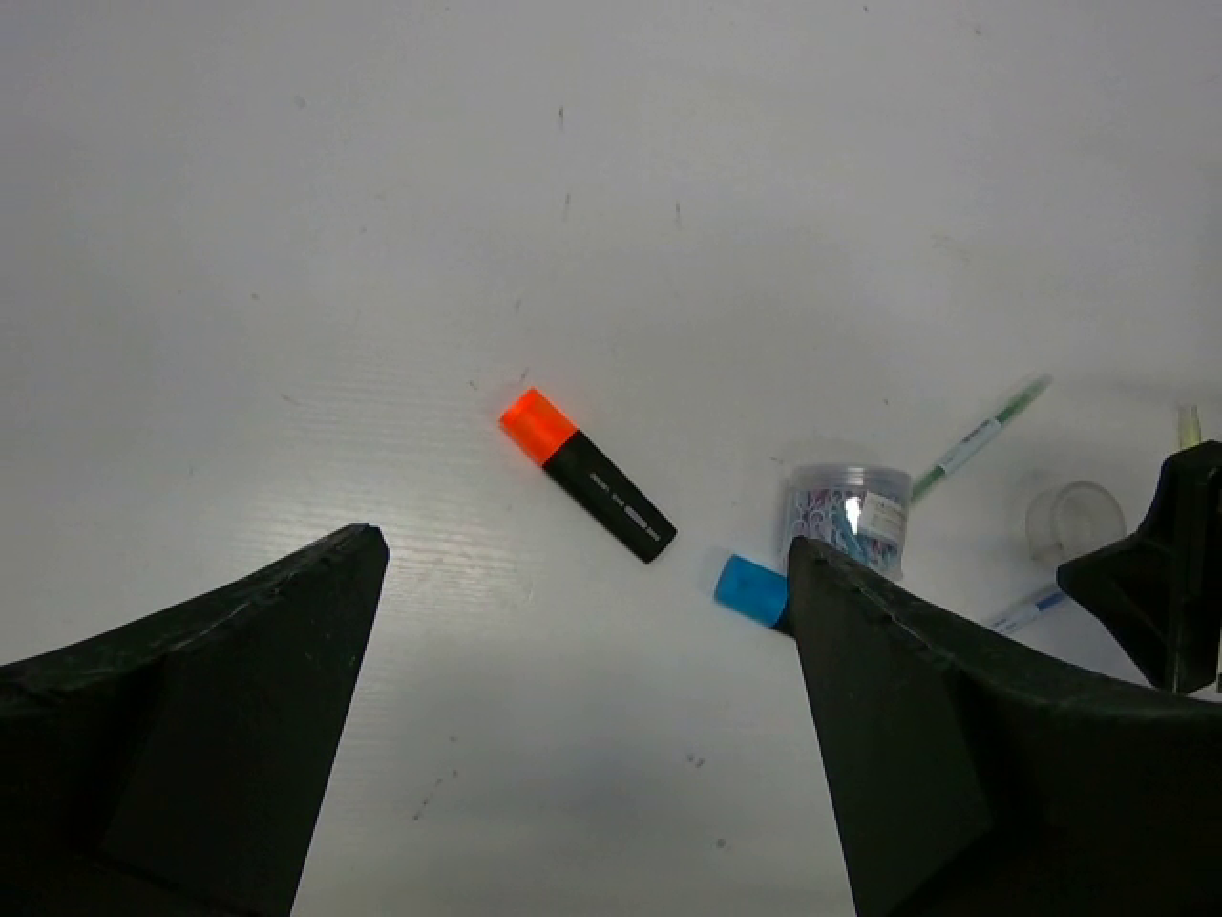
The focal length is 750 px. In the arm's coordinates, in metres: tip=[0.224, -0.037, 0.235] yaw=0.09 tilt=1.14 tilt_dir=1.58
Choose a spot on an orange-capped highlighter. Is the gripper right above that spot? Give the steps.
Orange-capped highlighter: pixel (548, 438)
Spot straight below the gripper: (513, 610)
Gap right in the image ≈ 0.012 m
Gap up in the image ≈ 0.082 m
Image right, in the arm's axes = (cos(yaw), sin(yaw)) = (cos(0.09), sin(0.09)) = (0.996, 0.090)
Image up, in the arm's axes = (-sin(yaw), cos(yaw)) = (-0.090, 0.996)
Move = gap right × image right + gap up × image up = 0.012 × (0.996, 0.090) + 0.082 × (-0.090, 0.996) = (0.005, 0.083) m
New position = tip + move = (0.224, -0.037) + (0.005, 0.083) = (0.229, 0.046) m
Distance to move = √(0.005² + 0.083²) = 0.083 m
Lined up (within 0.02 m)? 0.083 ≥ 0.02, so no
